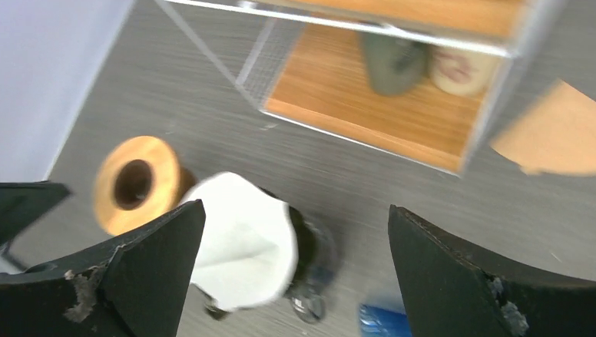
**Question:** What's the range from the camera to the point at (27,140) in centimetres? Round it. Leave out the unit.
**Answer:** 67

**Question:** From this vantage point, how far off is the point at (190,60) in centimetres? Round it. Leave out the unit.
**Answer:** 61

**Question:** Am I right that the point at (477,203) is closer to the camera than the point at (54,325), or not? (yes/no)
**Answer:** No

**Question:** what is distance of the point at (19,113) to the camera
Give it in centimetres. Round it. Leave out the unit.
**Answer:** 64

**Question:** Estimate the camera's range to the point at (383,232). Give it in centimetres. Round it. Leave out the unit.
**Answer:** 41

